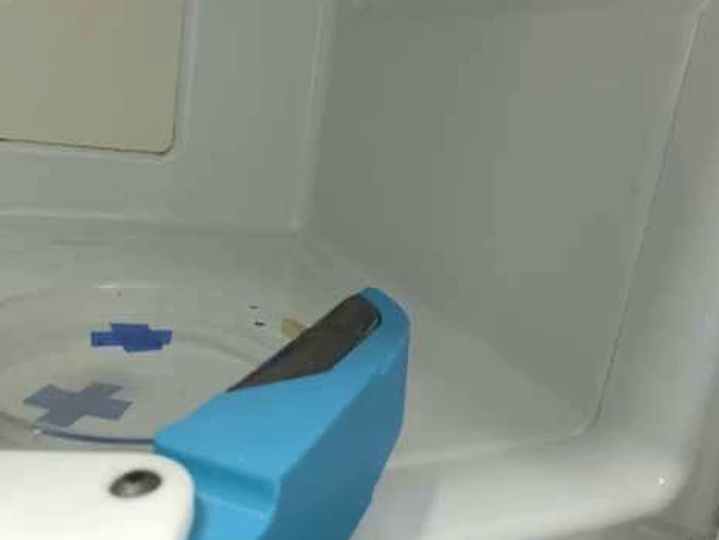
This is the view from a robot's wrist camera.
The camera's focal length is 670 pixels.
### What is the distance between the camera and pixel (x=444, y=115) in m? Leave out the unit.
0.293

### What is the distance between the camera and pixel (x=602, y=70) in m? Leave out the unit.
0.216

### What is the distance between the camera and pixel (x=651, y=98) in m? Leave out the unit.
0.200

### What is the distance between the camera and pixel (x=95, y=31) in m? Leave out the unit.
0.337

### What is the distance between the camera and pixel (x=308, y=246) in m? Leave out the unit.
0.383

